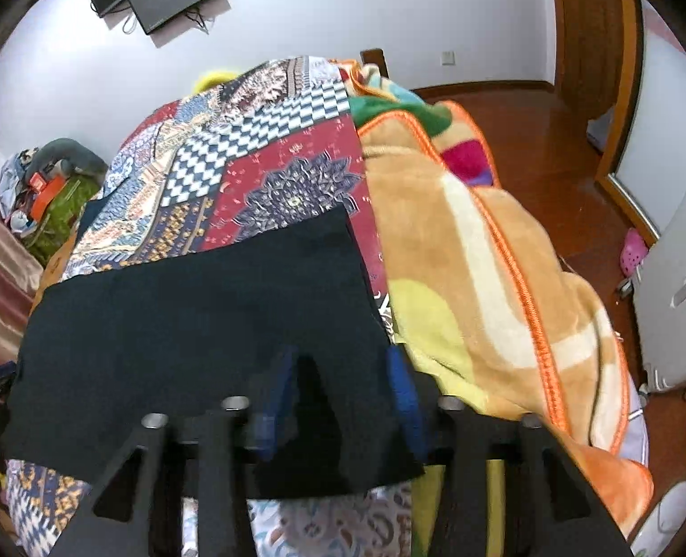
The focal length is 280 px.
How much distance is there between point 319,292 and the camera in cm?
18.4

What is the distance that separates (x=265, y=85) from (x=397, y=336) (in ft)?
1.57

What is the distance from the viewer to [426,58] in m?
1.15

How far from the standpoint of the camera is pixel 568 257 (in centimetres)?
68.9

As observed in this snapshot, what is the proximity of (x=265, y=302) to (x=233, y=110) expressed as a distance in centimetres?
41.4

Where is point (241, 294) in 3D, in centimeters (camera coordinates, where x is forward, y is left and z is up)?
(18.9, 7.2, -1.1)

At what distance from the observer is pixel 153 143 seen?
19.62 inches

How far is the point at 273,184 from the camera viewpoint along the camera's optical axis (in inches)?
10.51

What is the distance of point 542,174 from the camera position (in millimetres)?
874

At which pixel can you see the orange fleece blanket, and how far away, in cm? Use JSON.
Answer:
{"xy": [484, 265], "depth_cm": 16.6}

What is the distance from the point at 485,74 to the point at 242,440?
2012 millimetres

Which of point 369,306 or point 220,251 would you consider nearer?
point 369,306

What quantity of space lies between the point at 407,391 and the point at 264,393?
4.8 centimetres

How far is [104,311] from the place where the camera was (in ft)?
0.60

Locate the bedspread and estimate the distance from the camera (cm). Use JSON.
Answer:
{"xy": [269, 166], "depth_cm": 28.3}

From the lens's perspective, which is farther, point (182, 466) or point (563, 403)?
point (563, 403)

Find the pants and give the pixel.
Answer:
(192, 327)

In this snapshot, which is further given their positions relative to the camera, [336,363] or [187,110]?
[187,110]

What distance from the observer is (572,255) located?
0.69 m

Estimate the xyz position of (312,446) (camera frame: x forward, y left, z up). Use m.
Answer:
(0.126, 0.016, -0.088)
